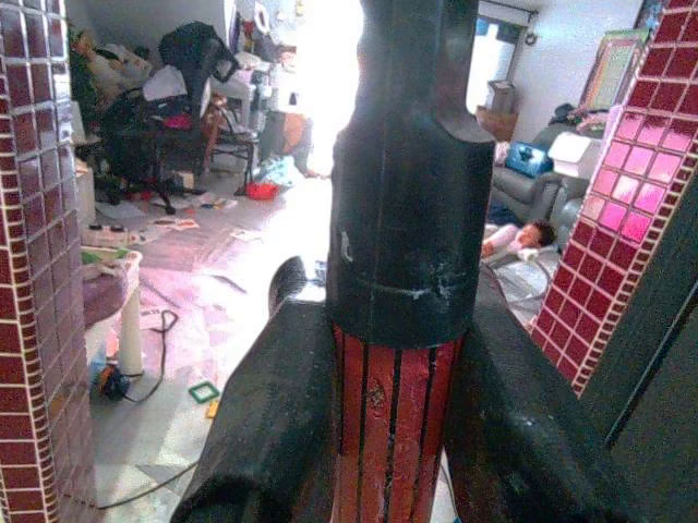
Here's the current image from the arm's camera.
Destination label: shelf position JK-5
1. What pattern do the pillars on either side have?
A grid of small tiles
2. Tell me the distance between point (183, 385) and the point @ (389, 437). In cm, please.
Approximately 143.8 centimetres.
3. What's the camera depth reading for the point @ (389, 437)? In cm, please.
Approximately 7.3 centimetres.
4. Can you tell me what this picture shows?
A black and red gripper device is held up in front of a cluttered living room, with things scattered over the floor, a desk piled with belongings, and a child lying down near a dark sofa.
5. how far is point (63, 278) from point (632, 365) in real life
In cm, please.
Approximately 95.3 centimetres.
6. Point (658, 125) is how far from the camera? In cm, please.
Approximately 71.2 centimetres.
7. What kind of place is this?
It's a messy living room in a home.
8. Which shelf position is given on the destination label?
The label gives shelf position JK-5.
